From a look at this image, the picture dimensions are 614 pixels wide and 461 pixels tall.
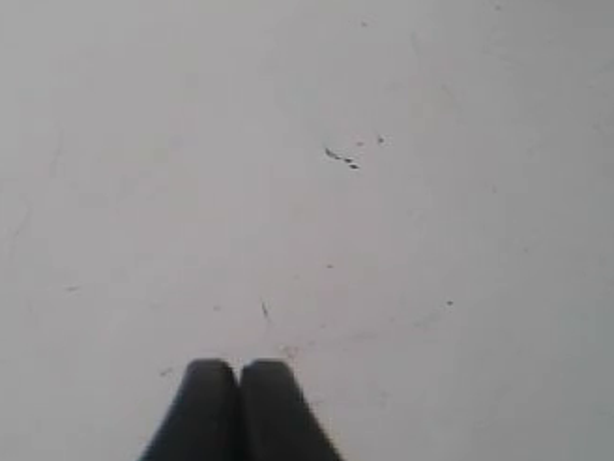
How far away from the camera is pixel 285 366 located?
0.872ft

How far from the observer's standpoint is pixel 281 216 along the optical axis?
12.11 inches

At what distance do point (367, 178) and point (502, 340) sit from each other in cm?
7.5

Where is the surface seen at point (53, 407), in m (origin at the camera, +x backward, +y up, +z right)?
(-0.261, -0.050, -0.072)

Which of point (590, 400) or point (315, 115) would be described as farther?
point (315, 115)

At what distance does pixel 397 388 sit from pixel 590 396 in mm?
51

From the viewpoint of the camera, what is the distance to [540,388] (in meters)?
0.263

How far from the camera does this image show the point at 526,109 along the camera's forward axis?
1.114 ft

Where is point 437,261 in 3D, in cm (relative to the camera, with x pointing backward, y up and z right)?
(-29.4, -0.9, 4.0)

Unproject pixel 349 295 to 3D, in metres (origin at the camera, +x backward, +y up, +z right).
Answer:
(-0.285, -0.020, 0.013)

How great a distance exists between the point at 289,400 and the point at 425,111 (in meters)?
0.250

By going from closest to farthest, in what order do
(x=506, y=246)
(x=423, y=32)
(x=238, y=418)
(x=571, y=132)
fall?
(x=238, y=418), (x=506, y=246), (x=571, y=132), (x=423, y=32)

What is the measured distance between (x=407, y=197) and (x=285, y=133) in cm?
5.3

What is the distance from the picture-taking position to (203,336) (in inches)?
10.88

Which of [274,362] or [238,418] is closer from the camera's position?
[238,418]

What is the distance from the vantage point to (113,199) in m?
0.315

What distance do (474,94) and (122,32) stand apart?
14.7cm

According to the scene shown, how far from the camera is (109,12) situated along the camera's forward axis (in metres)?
0.390

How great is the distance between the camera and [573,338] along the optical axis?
274 mm

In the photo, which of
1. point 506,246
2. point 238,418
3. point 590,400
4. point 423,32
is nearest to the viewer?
point 238,418

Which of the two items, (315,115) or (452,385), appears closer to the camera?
(452,385)

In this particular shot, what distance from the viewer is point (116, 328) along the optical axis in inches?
10.96

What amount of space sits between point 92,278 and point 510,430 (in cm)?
13.3
